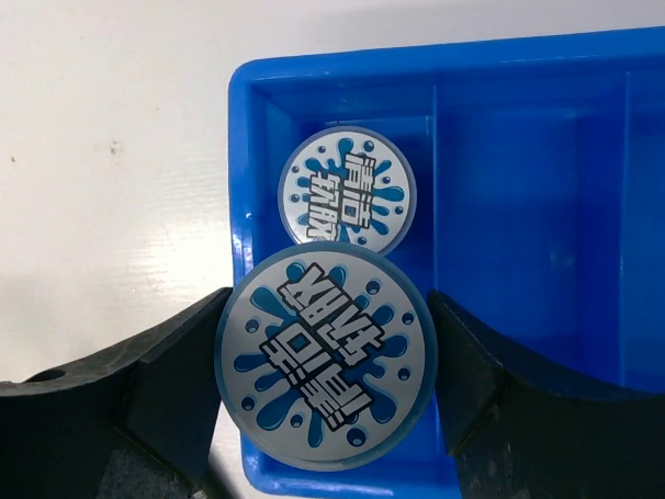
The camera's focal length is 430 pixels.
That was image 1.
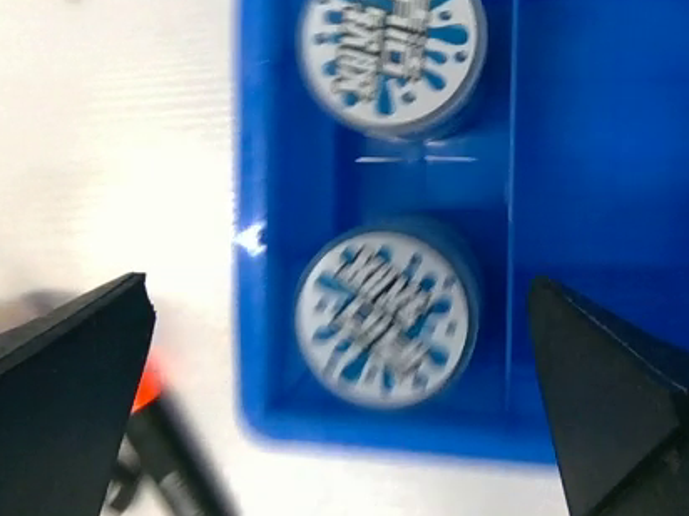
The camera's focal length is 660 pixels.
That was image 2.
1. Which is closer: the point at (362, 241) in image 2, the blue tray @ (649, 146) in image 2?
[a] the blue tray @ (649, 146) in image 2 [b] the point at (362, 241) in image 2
[b]
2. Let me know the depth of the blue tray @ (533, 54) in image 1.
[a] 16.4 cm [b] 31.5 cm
[a]
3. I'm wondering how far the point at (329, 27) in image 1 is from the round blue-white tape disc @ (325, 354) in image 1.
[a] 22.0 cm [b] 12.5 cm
[a]
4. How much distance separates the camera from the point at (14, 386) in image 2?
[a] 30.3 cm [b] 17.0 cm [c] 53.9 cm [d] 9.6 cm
[d]
